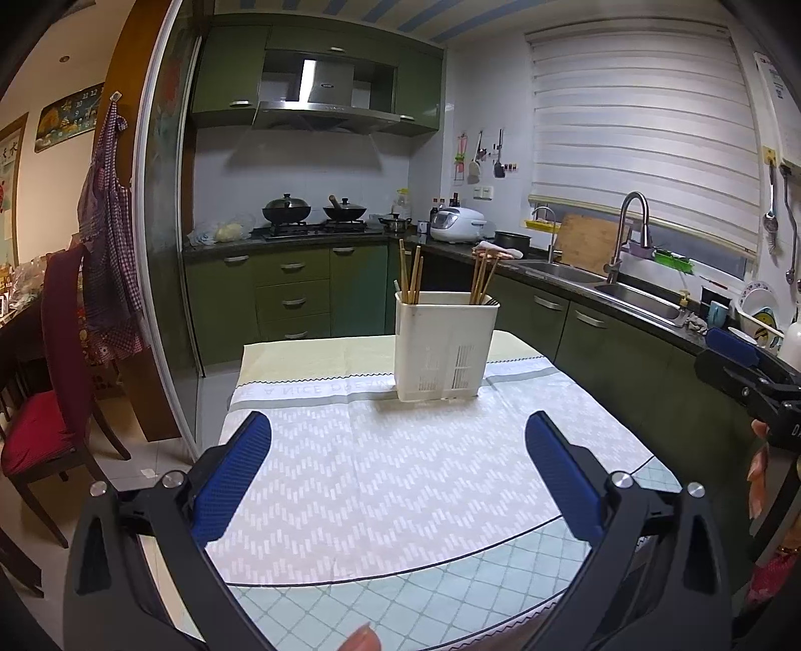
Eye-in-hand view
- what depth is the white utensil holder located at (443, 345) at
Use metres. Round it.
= 0.43
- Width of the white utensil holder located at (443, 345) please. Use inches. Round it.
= 6
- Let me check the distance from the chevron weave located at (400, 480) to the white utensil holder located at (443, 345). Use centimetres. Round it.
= 20
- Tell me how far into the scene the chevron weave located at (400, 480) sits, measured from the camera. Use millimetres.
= 324
